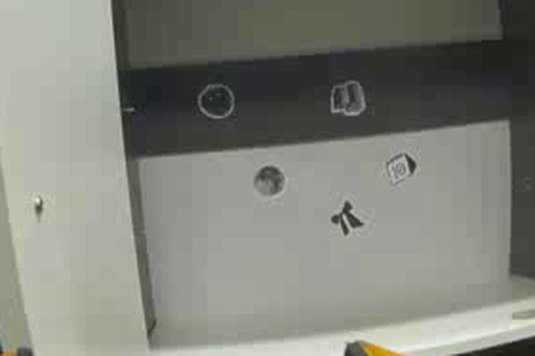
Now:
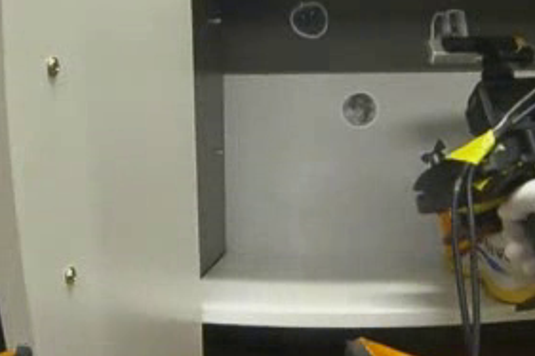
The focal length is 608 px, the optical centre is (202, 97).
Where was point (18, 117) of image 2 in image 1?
[25, 252]
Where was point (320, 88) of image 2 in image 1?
[231, 164]
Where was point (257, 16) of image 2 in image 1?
[167, 101]
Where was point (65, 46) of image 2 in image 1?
[47, 178]
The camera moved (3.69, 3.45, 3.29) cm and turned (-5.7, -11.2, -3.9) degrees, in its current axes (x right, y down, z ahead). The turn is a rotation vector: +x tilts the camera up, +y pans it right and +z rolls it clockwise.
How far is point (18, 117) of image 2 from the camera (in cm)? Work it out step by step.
In image 1: (25, 252)
Lens distortion: too large to triangulate
Depth by eye ~ 20.6 cm
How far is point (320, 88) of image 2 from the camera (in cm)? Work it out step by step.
In image 1: (231, 164)
Lens distortion: too large to triangulate
Depth by eye ~ 66.9 cm
